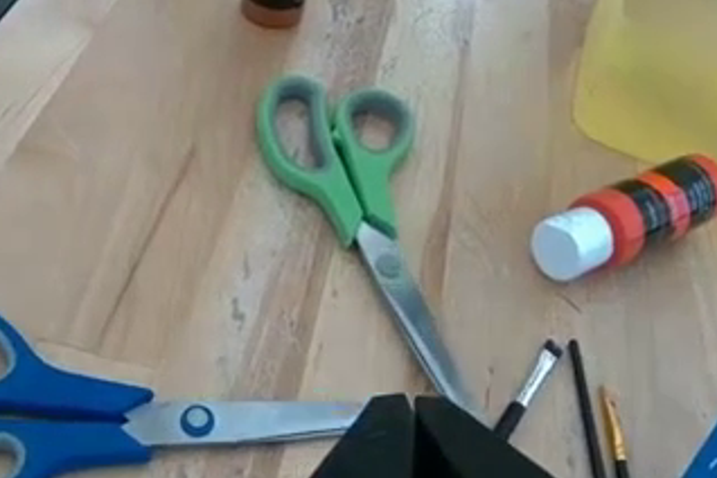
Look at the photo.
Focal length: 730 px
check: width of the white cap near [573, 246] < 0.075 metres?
yes
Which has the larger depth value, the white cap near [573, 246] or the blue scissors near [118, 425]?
the white cap
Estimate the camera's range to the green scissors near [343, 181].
0.312 metres
